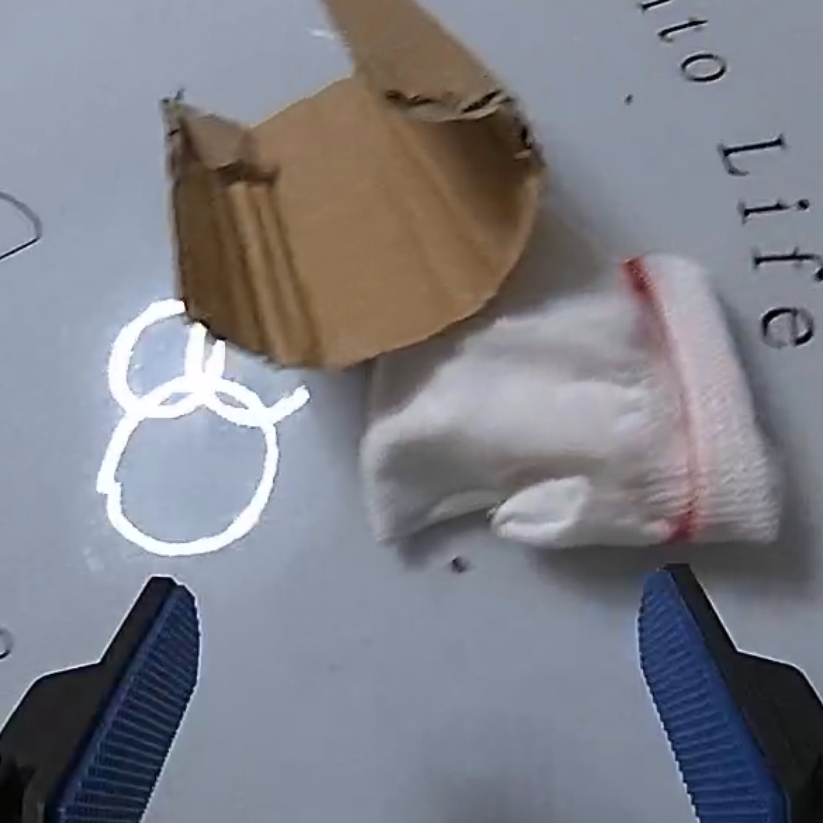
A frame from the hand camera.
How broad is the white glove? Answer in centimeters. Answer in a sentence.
The width of the white glove is 4.6 cm.
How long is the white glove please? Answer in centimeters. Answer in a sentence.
The true length of the white glove, not its pixel size, is 7.2 cm.
